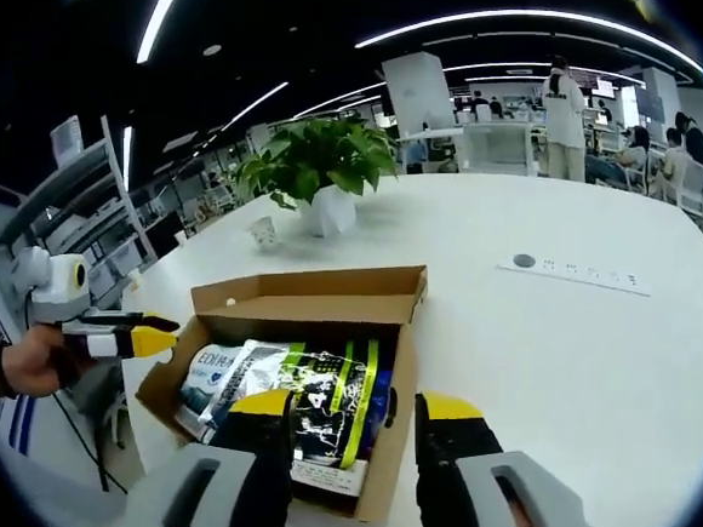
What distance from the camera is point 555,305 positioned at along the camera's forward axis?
0.256 m

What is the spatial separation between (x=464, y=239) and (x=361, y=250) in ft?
0.697

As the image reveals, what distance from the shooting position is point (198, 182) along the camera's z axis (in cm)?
521.7

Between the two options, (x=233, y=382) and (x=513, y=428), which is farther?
(x=233, y=382)

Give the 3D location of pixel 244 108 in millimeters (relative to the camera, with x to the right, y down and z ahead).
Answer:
(-2448, -3580, 4711)

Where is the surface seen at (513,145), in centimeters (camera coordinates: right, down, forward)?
(103.3, -77.2, 128.4)

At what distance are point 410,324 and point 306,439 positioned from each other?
0.122 m

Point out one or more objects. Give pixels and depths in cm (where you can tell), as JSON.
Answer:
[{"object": "potted plant", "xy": [316, 171], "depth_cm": 52.7}, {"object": "white socket strip", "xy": [575, 274], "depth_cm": 28.5}, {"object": "large white bench", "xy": [584, 364]}, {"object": "small white cup", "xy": [266, 233], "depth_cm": 66.7}, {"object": "open cardboard shoe box", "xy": [390, 436], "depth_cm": 13.2}]

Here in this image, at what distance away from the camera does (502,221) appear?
1.597 ft

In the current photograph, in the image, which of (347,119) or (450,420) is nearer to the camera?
(450,420)

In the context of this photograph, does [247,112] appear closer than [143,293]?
No

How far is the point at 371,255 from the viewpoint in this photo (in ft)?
1.655

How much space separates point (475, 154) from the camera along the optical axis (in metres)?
1.493

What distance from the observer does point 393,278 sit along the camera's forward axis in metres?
0.354

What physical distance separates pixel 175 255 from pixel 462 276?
4.316ft

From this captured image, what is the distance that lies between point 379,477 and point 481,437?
84 millimetres

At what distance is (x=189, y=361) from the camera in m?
0.278

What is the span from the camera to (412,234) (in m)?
0.537
